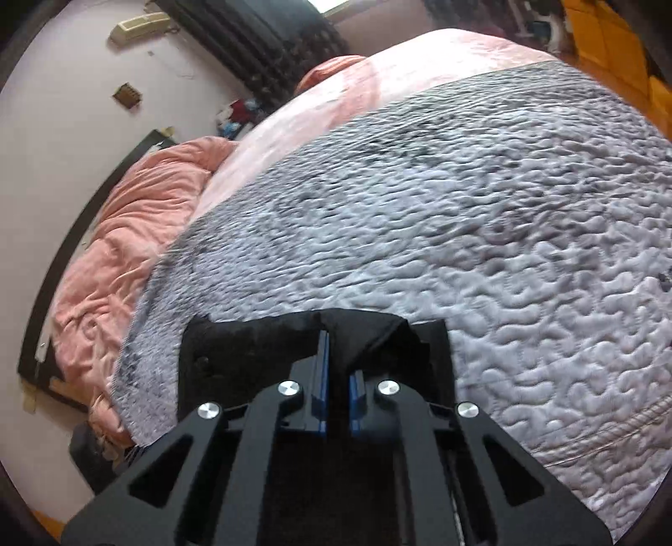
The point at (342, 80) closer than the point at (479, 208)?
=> Nope
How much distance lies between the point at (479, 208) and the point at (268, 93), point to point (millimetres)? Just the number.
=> 3677
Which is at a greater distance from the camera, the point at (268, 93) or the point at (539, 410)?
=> point at (268, 93)
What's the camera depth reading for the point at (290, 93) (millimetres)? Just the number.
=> 2766
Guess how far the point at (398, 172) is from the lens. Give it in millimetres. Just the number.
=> 336
